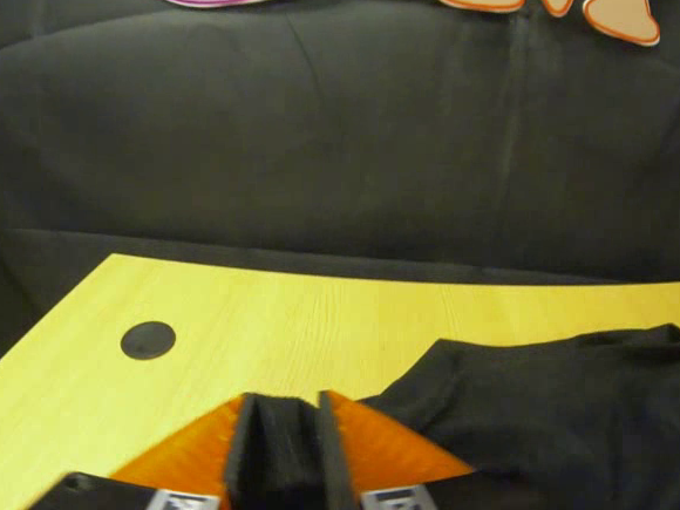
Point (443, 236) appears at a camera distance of 443 mm.
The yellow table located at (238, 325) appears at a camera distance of 313 mm.
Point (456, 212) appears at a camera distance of 425 mm.
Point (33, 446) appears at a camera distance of 152 mm.
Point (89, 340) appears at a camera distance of 254 mm.
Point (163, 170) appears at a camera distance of 407 mm.
